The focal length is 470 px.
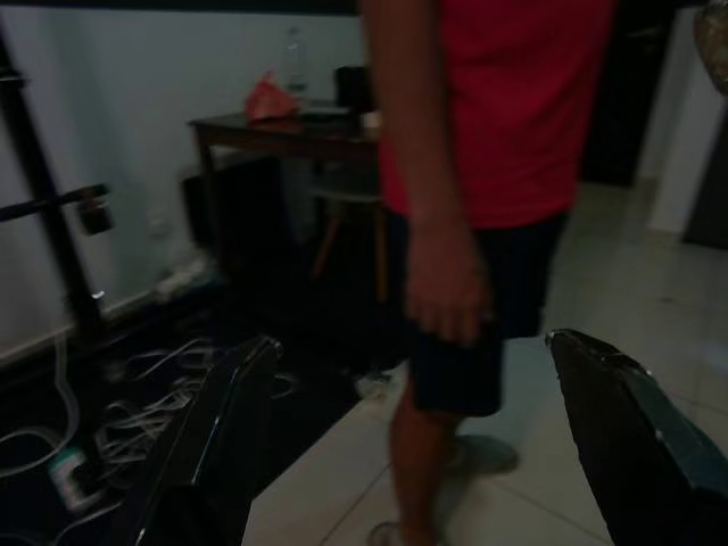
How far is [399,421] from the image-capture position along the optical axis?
745 millimetres

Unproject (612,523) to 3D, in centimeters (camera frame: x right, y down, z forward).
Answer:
(4.3, 4.3, 8.2)

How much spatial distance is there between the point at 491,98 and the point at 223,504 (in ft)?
1.64

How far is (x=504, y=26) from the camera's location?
1.521ft

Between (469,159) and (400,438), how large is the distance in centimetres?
46.1

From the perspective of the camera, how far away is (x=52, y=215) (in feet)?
3.54

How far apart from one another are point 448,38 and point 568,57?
0.13 meters

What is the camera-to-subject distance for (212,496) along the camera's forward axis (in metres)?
0.07

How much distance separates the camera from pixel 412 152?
45.8cm

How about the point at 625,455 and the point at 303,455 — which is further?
the point at 303,455

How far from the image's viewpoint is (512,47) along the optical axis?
0.47 m

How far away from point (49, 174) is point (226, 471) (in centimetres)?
123.9

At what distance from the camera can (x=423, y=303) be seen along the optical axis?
1.581ft

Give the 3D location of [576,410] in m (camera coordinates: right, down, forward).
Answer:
(0.043, 0.027, 0.097)

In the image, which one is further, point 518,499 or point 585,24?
point 518,499

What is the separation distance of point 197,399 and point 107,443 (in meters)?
1.25

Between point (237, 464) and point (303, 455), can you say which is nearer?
point (237, 464)

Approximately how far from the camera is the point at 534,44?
475 mm

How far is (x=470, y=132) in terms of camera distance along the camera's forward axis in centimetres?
49.9

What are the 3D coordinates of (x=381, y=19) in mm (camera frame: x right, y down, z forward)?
(11, -252, 444)

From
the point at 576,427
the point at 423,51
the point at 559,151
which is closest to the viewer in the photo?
the point at 576,427

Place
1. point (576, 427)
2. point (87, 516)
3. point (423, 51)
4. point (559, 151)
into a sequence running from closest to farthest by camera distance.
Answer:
1. point (576, 427)
2. point (423, 51)
3. point (559, 151)
4. point (87, 516)

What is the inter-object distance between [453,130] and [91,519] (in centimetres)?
103.0
